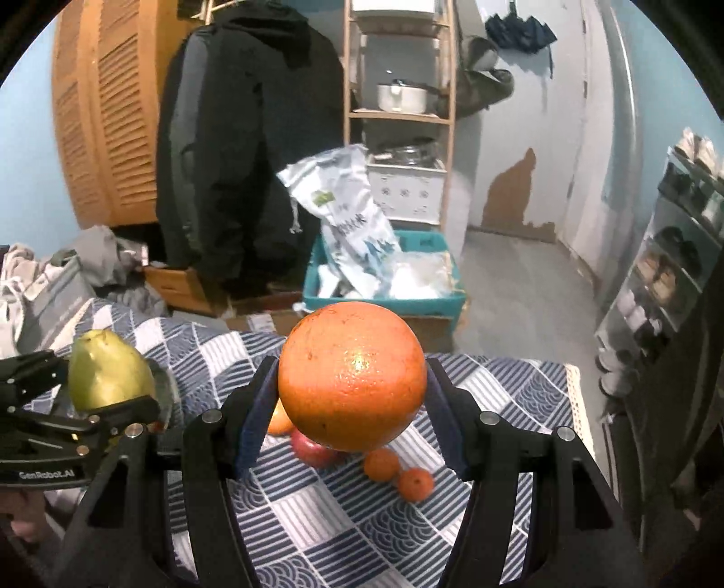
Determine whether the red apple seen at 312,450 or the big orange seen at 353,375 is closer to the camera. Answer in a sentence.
Between the red apple seen at 312,450 and the big orange seen at 353,375, the lens is nearest to the big orange.

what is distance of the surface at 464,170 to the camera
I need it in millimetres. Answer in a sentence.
In camera coordinates, the surface at 464,170 has a depth of 950 mm.

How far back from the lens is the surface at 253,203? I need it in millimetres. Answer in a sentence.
Along the camera's viewing axis, the surface at 253,203 is 635 mm out.

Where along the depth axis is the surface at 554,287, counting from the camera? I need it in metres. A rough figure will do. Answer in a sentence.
The z-distance from the camera to the surface at 554,287 is 1.15 m.

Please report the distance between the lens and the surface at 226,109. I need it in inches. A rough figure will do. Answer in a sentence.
The surface at 226,109 sits 19 in from the camera.

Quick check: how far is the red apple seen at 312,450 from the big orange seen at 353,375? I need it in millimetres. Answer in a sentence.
Between the red apple seen at 312,450 and the big orange seen at 353,375, the distance is 249 mm.

